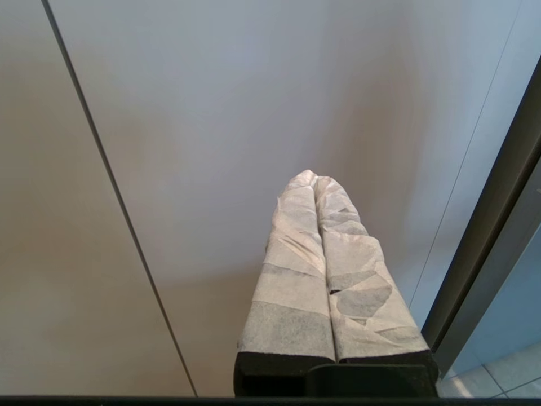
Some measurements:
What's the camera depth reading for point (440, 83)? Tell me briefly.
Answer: I'd estimate 414 mm.
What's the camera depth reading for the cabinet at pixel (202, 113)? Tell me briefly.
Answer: I'd estimate 338 mm.
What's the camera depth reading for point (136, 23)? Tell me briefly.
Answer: I'd estimate 278 mm.
